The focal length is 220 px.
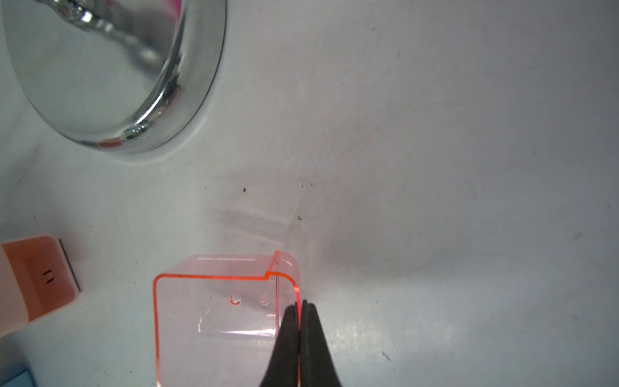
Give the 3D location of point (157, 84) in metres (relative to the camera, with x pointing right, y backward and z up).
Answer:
(-0.076, -0.115, 0.054)

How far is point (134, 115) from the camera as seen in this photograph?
120 millimetres

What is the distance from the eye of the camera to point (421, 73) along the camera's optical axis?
102 mm

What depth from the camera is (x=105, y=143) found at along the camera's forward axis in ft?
0.426

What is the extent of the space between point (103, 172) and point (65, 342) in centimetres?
14.3

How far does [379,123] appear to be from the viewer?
108mm

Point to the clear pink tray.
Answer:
(217, 318)

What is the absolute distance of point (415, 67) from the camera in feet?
0.337

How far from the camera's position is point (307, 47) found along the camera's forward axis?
114mm

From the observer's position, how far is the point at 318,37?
113 millimetres

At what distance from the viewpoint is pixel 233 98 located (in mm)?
127

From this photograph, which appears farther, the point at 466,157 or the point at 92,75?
the point at 92,75

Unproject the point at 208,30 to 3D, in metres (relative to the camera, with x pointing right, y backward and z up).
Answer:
(-0.049, -0.115, 0.080)

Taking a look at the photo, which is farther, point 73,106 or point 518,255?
point 73,106

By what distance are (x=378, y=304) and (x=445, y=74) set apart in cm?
11.0

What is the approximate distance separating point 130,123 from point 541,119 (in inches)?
7.89

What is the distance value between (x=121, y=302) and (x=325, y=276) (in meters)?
0.156

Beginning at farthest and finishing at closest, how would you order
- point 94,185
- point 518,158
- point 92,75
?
point 94,185 → point 92,75 → point 518,158
